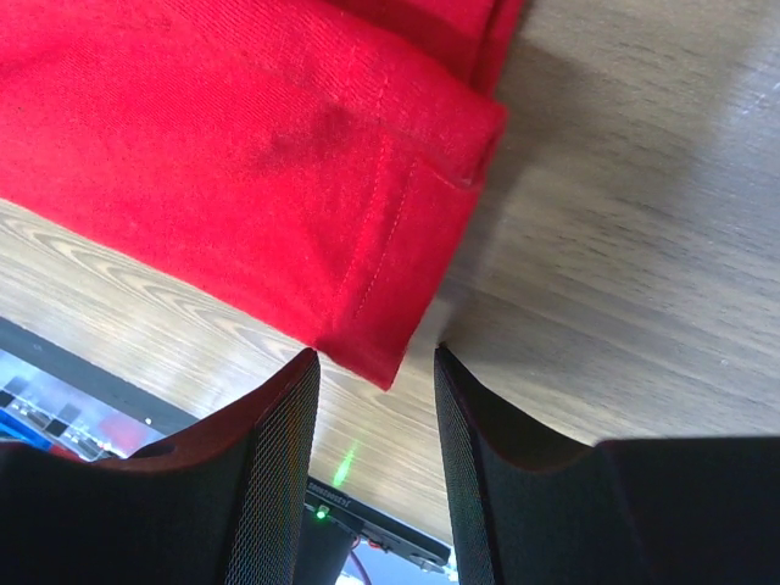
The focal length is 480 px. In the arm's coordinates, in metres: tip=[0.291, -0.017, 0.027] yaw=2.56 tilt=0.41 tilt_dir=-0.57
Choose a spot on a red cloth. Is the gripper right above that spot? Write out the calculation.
Red cloth: at (285, 152)
Going straight down, the gripper lands at: (377, 355)
Offset right in the picture ≈ -0.021 m
Offset up in the picture ≈ 0.065 m
Picture right, in the arm's axes = (cos(yaw), sin(yaw)) = (cos(2.56), sin(2.56)) = (-0.836, 0.549)
Picture up, in the arm's axes = (-sin(yaw), cos(yaw)) = (-0.549, -0.836)
Move = offset right × picture right + offset up × picture up = -0.021 × (-0.836, 0.549) + 0.065 × (-0.549, -0.836) = (-0.018, -0.066) m
Target = tip + move = (0.291, -0.017) + (-0.018, -0.066) = (0.273, -0.083) m
Length of the move = √((-0.018)² + (-0.066)²) = 0.068 m
Lined up (within 0.02 m)? 0.068 ≥ 0.02, so no
